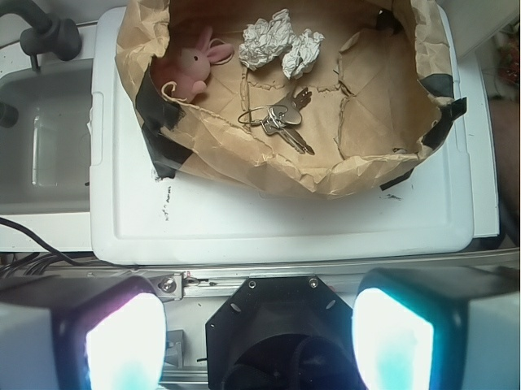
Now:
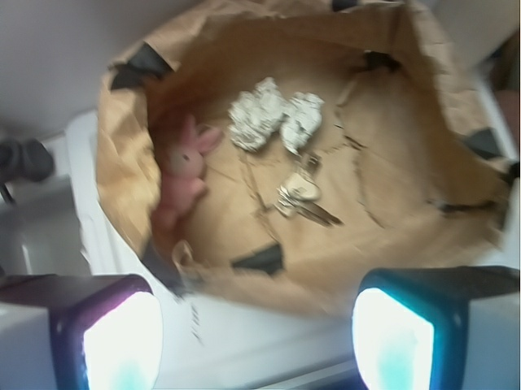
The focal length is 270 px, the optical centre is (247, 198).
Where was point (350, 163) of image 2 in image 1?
[336, 106]
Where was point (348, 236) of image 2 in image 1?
[315, 164]
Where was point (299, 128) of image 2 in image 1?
[299, 59]
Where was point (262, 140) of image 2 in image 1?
[264, 60]
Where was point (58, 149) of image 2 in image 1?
[88, 35]
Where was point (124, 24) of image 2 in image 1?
out of view
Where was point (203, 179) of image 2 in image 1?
[206, 83]
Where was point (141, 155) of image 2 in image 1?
[158, 25]
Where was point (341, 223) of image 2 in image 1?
[313, 153]
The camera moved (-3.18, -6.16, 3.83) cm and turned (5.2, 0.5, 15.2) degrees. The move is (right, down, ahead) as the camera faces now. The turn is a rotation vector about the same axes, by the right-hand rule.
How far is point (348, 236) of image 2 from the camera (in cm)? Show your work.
In image 1: (315, 164)
Lens distortion: small
With the camera's turn undone = (315, 164) rotated by (-5.2, -0.5, -15.2) degrees = (304, 172)
Disparity in y = 172 - 236 = -64 px
Pixels from centre = 172 - 198 = -26 px
Depth = (focal length × move down - pixels from centre × move ahead) / disparity = (270 × (-6.16) - (-26) × 3.83) / (-64) = (-1663.2 - (-99.58)) / (-64) = -1563.62 / (-64) = 24.4 cm
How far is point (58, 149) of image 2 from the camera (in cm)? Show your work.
In image 1: (88, 35)
Lens distortion: too large to triangulate
Depth by eye ≈ 28.1 cm
